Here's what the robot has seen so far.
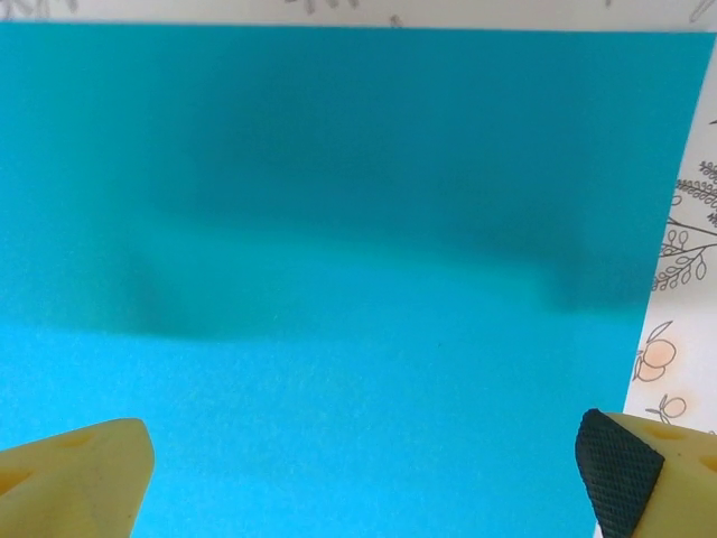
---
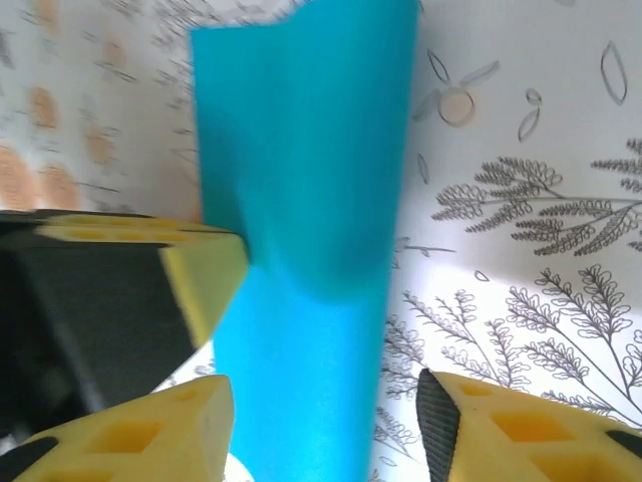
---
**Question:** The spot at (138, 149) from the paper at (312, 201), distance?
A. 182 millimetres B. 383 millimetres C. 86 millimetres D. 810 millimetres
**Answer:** C

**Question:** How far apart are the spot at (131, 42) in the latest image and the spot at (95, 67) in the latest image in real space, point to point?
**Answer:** 24 millimetres.

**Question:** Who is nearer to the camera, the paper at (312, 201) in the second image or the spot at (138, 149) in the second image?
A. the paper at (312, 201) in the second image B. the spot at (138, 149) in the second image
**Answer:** A

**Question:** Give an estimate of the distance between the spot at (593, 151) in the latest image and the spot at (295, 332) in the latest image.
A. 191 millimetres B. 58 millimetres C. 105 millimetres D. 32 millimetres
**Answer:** C

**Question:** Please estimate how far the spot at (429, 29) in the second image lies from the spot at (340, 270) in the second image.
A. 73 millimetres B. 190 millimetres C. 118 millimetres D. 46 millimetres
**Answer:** A

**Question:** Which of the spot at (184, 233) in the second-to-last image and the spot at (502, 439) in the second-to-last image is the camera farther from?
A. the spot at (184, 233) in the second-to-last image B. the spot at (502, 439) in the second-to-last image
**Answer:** B

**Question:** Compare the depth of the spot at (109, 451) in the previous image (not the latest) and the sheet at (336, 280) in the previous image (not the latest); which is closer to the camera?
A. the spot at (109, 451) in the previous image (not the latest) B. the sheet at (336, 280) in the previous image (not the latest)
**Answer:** A

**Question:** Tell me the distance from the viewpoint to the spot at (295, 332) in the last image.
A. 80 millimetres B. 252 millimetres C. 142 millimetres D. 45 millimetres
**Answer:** C

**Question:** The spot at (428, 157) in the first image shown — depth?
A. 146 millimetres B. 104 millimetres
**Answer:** B

